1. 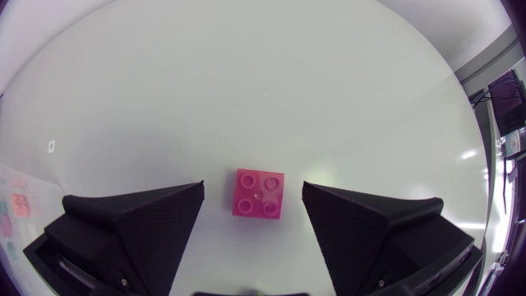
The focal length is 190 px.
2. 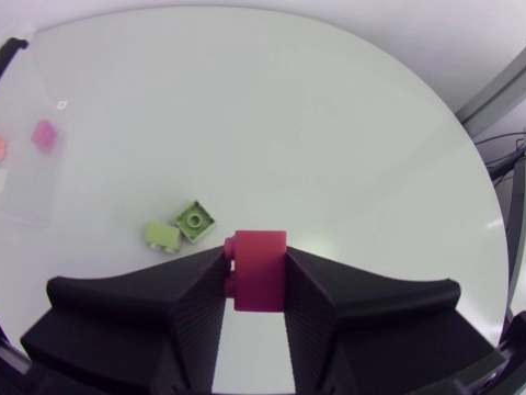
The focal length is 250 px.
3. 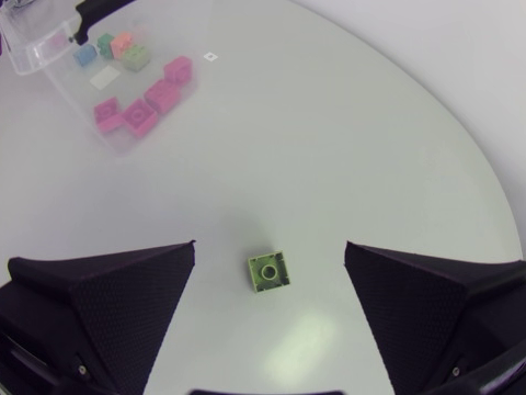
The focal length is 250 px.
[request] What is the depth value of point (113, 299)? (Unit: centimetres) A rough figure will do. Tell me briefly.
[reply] I'd say 5 cm.
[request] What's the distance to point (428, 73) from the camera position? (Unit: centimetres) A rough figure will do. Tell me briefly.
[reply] It's about 55 cm away.
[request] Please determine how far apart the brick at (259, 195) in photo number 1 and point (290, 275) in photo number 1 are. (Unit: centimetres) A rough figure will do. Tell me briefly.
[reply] Close to 8 cm.
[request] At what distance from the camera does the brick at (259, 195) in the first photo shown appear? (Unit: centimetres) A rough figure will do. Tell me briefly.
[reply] About 11 cm from the camera.
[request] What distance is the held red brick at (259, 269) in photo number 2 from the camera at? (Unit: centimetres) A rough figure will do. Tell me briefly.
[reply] 9 cm or so.
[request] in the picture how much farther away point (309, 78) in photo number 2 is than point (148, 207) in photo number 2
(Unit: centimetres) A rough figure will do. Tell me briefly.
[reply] 10 cm more distance.
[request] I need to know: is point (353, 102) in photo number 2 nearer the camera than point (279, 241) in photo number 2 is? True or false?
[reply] False.
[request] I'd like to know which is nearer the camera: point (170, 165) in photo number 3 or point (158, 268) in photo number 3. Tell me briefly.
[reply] That's point (158, 268) in photo number 3.
